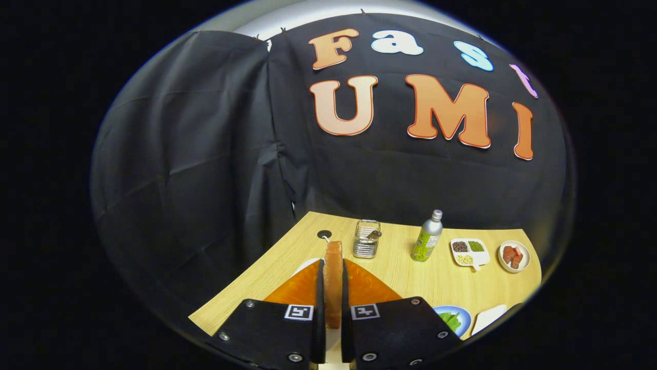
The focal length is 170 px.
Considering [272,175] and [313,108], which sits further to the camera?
[272,175]

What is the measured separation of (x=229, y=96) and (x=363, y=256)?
2.977ft

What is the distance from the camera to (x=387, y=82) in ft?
1.691

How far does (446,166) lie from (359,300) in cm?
68.5

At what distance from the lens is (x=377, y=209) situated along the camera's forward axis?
0.811 m

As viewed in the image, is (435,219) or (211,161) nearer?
(435,219)

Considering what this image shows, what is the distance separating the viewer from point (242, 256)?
718 mm

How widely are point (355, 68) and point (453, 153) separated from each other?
0.591 m

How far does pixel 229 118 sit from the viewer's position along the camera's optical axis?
0.565 metres

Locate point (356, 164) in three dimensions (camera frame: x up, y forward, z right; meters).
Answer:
(0.147, 0.764, 0.112)

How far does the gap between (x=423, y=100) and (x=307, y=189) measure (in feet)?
2.676

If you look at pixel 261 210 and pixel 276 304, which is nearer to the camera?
pixel 276 304

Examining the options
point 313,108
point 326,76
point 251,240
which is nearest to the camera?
point 326,76

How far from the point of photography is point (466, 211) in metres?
0.577

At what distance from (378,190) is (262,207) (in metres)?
0.598

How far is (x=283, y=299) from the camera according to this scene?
7.6 cm

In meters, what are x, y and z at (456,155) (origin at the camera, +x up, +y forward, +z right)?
(0.166, 0.520, 0.490)

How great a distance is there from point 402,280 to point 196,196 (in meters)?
0.778

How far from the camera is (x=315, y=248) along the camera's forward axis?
52.9 centimetres

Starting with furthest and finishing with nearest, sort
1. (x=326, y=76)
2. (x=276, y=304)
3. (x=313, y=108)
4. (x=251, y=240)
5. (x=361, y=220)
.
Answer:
(x=251, y=240) > (x=313, y=108) > (x=326, y=76) > (x=361, y=220) > (x=276, y=304)

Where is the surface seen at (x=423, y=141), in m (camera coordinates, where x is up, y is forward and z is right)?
(0.227, 0.566, 0.357)

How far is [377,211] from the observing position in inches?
32.14

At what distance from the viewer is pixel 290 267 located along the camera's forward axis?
449 millimetres
